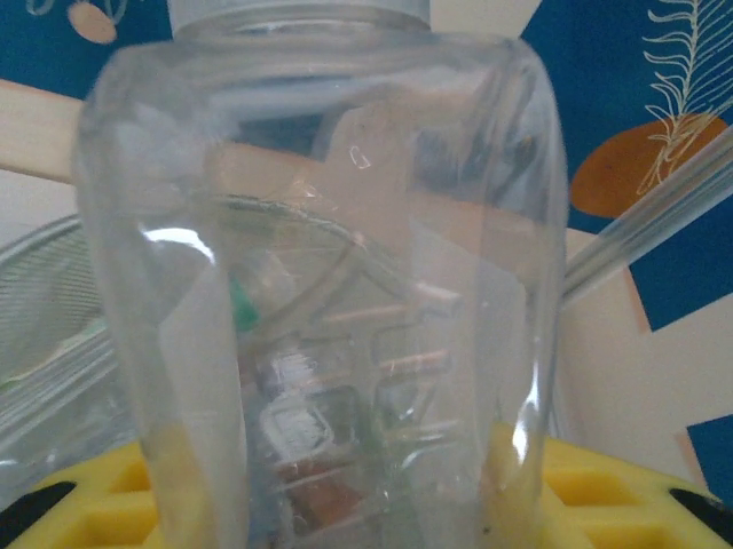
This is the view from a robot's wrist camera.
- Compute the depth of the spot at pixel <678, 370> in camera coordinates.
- 49.0 cm
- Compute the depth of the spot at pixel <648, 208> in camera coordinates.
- 53.6 cm
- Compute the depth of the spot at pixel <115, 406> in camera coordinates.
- 19.3 cm
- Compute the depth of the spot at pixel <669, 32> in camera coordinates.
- 37.5 cm
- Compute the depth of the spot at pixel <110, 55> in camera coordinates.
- 40.8 cm
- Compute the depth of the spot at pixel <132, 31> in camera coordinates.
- 38.9 cm
